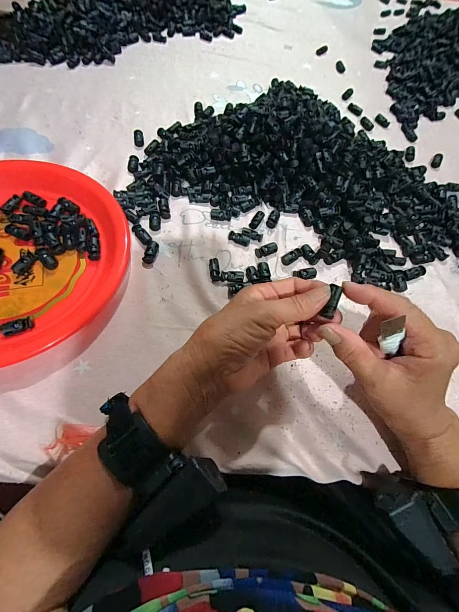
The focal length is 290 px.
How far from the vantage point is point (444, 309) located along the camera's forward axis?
0.341m

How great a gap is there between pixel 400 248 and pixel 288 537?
0.350m

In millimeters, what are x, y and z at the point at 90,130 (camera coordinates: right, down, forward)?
(-208, -262, 428)

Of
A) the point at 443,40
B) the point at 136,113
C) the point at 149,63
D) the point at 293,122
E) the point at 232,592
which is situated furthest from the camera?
the point at 443,40

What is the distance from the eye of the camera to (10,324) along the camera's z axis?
28.2 centimetres

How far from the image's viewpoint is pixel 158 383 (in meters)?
0.211

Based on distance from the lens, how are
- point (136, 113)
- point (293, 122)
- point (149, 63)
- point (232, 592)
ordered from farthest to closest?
point (149, 63)
point (136, 113)
point (293, 122)
point (232, 592)

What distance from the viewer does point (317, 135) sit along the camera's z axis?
39.1 cm

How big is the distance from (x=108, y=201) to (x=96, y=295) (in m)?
0.119

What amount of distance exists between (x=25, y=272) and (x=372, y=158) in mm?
474

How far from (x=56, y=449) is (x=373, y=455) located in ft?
0.938

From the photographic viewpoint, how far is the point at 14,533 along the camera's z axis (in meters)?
0.184

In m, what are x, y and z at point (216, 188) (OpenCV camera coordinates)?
(-0.018, -0.159, 0.387)

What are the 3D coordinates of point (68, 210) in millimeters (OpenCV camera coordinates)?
(-197, -117, 350)

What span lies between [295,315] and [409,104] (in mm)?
548

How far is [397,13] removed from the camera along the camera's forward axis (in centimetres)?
67.4

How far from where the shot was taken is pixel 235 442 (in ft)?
0.863

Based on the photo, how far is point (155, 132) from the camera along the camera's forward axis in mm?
431

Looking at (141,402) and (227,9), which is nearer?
(141,402)

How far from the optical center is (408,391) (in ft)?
0.701

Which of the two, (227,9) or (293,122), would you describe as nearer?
(293,122)

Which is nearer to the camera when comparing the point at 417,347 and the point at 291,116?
the point at 417,347

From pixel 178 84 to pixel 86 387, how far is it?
20.34 inches
